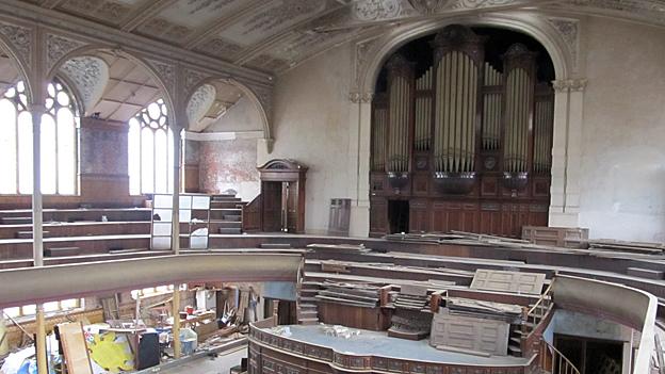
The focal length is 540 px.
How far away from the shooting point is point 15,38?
831cm

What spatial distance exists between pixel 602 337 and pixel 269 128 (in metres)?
8.76

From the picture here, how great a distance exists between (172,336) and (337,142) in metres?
5.87

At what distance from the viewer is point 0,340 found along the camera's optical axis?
10.4 m

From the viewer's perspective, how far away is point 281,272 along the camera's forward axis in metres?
10.5

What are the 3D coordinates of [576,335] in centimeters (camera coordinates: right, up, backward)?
(410, -249, -903)

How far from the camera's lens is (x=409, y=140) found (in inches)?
483

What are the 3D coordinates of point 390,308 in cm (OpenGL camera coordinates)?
(96, -201, -890)

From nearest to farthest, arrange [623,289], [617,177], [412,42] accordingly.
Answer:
1. [623,289]
2. [617,177]
3. [412,42]

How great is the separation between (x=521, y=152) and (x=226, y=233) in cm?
675

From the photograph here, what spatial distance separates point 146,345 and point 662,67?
11175 mm

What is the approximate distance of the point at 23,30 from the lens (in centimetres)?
841

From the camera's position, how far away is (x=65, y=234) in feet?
34.6

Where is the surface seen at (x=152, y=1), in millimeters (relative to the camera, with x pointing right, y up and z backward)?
(-3070, 3170, -9180)

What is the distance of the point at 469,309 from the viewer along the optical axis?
8234 mm

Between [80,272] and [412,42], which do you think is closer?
[80,272]

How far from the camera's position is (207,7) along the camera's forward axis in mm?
9930

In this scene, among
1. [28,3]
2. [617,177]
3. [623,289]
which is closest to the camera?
[623,289]

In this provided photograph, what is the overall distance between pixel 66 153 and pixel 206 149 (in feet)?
12.6

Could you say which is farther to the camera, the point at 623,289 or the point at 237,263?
the point at 237,263

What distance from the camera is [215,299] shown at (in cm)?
1459

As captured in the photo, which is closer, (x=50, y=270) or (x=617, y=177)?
(x=50, y=270)

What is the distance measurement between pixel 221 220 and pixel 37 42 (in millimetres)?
5826
